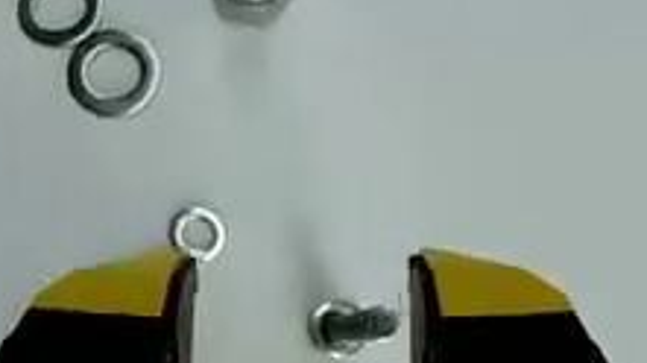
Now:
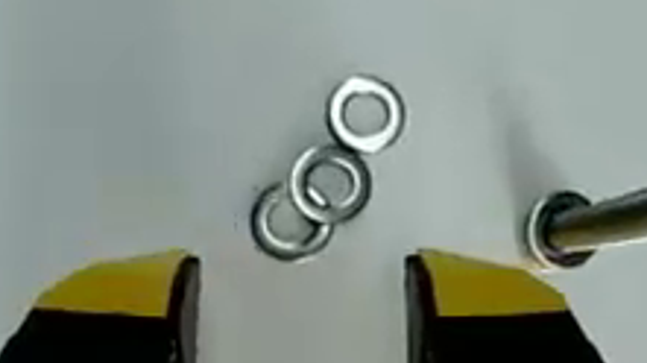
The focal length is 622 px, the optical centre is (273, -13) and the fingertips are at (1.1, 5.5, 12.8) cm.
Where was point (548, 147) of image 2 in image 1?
[337, 267]
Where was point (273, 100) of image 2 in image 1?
[133, 220]
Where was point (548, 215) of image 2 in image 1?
[326, 316]
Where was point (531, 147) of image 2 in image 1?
[323, 266]
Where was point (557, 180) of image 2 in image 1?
[339, 291]
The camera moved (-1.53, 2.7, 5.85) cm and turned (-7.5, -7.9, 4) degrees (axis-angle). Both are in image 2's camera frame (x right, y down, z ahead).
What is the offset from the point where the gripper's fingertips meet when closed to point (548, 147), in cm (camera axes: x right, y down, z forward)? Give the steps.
Same point in image 1: (337, 267)
Lens distortion: too large to triangulate
Depth by eye ~ 14.6 cm
Right of the camera ~ 7.1 cm
Down from the camera ~ 4.2 cm
Offset = (right, down, depth) - fingertips = (7.1, 4.2, 14.6) - (1.1, 5.5, 12.8) = (6.0, -1.3, 1.8) cm
Would the fingertips close on that exact spot? no
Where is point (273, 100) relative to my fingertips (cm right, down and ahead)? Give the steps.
Same point in image 1: (133, 220)
Lens distortion: too large to triangulate
Depth by eye ~ 15.5 cm
Right of the camera = (x - centre x) * depth / focal length = (273 - 273) * 15.5 / 622 = 0.0 cm
Down from the camera = (y - centre y) * depth / focal length = (100 - (-13)) * 15.5 / 622 = 2.8 cm
Offset = (right, down, depth) - fingertips = (0.0, 2.8, 15.5) - (1.1, 5.5, 12.8) = (-1.1, -2.7, 2.7) cm
Would the fingertips close on that exact spot? no
